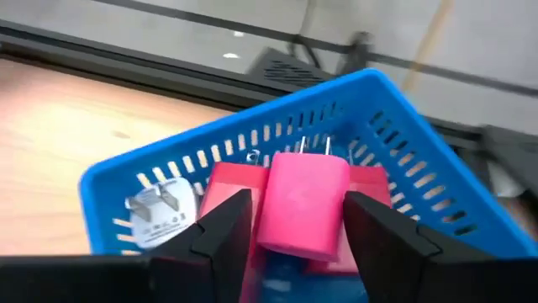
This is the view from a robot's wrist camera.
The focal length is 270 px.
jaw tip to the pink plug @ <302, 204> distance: 2.1 centimeters.
